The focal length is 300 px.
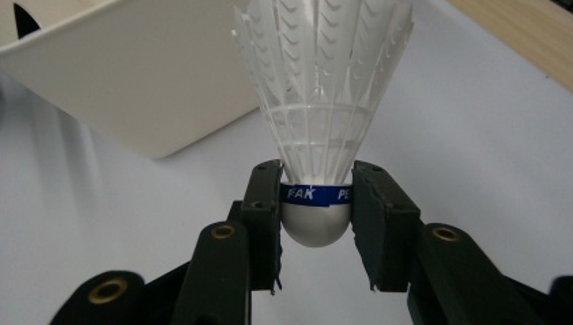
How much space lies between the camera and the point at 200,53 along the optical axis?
192 mm

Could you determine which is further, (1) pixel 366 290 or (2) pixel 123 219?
(2) pixel 123 219

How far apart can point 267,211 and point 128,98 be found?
0.17 m

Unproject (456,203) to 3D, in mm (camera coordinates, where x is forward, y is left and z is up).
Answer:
(220, -127, -30)

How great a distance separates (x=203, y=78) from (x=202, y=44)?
29 millimetres

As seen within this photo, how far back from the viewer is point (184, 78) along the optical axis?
0.665 feet

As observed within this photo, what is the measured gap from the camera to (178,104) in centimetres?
22.1

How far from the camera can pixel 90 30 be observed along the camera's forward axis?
5.79 inches

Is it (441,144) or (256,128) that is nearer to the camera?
(441,144)

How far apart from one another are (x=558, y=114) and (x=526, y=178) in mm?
65

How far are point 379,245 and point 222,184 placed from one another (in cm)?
20.0

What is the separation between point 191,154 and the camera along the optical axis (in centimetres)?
27.6

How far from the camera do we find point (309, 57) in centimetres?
8.0

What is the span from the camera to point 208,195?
25.6 centimetres

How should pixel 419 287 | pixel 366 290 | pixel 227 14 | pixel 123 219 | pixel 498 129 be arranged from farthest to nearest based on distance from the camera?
pixel 123 219 → pixel 498 129 → pixel 366 290 → pixel 227 14 → pixel 419 287

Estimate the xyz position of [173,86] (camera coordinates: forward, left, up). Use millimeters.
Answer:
(203, 78, 53)

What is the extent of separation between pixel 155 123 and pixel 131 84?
0.04 m

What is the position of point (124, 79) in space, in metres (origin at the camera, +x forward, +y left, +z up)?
(0.181, 0.100, 0.051)

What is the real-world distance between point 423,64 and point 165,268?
0.29 meters

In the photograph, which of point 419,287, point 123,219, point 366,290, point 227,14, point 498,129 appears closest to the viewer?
point 419,287

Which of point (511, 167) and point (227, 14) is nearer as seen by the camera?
point (227, 14)

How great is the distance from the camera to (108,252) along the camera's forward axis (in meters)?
0.25

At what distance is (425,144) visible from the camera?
24.3cm
